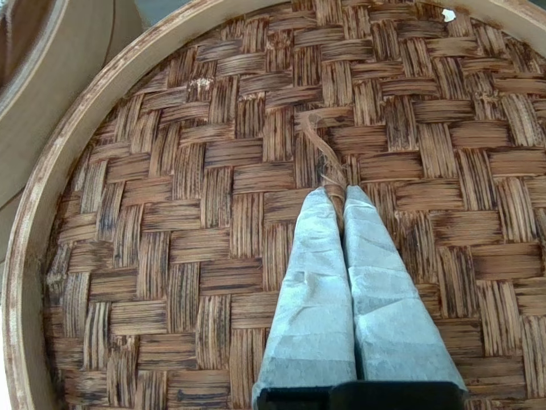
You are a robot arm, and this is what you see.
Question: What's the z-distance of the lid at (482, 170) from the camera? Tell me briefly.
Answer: Approximately 13.4 centimetres.

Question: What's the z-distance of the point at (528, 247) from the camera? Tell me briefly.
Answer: Approximately 12.2 centimetres.

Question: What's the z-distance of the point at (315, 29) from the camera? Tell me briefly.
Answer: Approximately 17.7 centimetres.

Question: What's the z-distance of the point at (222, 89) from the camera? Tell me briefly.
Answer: Approximately 17.8 centimetres.

